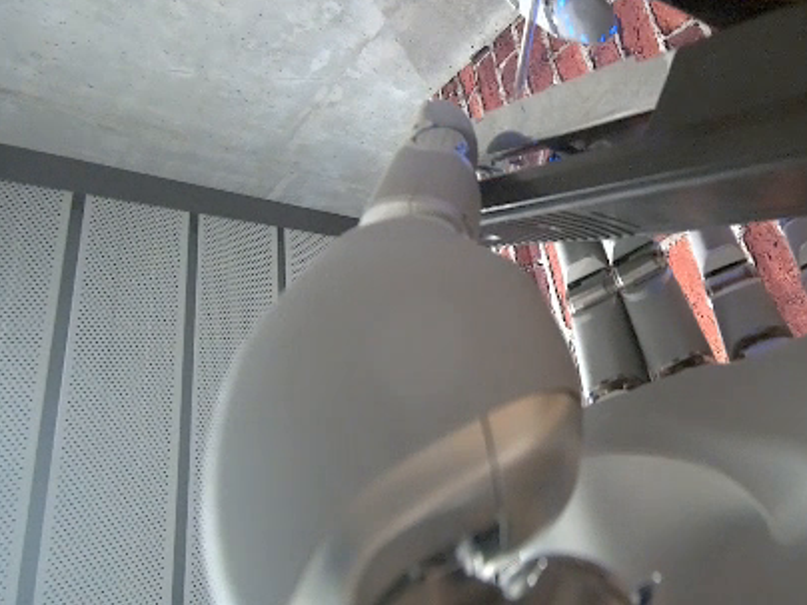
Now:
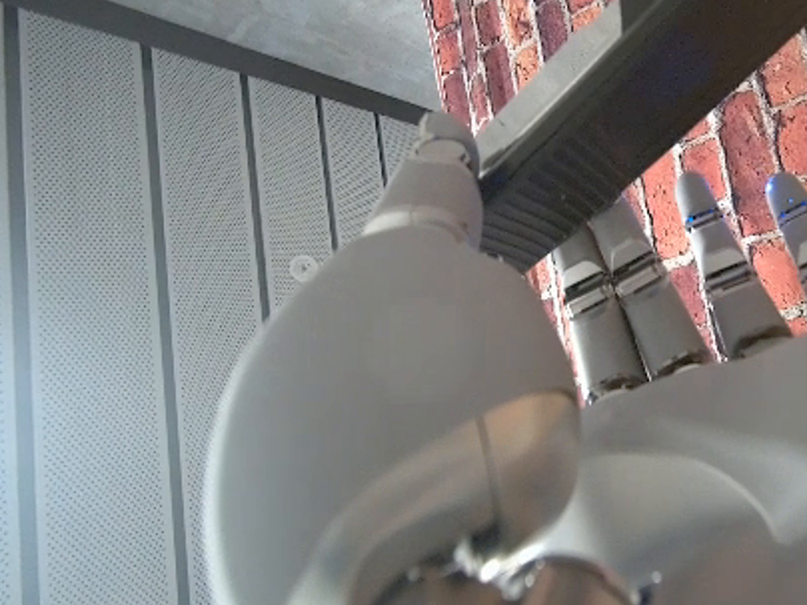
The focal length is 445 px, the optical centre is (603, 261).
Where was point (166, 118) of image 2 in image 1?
[206, 277]
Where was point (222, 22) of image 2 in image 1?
[264, 184]
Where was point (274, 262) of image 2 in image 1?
hidden
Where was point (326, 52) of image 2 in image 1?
[357, 199]
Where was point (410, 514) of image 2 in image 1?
on the gripper
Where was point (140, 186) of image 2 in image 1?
[174, 346]
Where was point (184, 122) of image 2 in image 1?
[222, 279]
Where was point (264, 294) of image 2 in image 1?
hidden
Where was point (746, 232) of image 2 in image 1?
hidden
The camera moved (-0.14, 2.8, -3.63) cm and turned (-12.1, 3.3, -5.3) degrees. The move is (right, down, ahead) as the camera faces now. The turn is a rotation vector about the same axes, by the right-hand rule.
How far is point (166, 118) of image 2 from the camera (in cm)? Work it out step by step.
Same point in image 1: (206, 277)
Lens distortion: small, but non-square pixels can throw off triangulation
Estimated depth: about 107.5 cm
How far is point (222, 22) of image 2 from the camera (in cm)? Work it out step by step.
Same point in image 1: (264, 184)
Lens distortion: small, but non-square pixels can throw off triangulation
Estimated depth: about 114.4 cm
